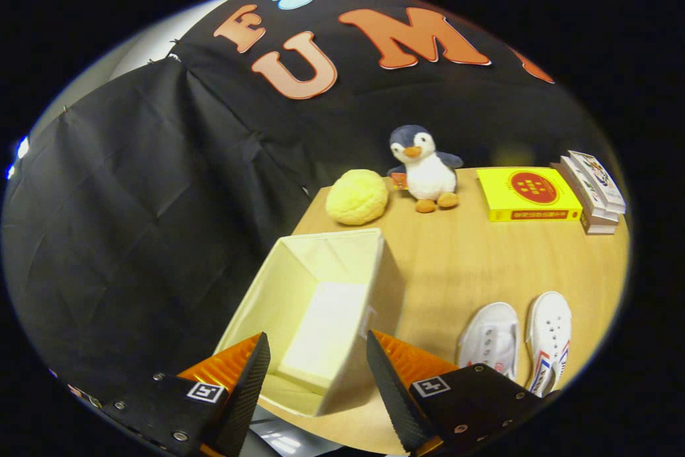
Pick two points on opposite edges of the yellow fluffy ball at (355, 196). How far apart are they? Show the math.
Real span ≈ 14.5 cm
Opposite edges: (330, 188), (386, 207)
Apparent span = √((386 - 330)² + (207 - 188)²) = 59 px
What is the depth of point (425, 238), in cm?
41.3
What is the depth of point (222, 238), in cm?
85.3
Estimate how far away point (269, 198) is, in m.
0.98
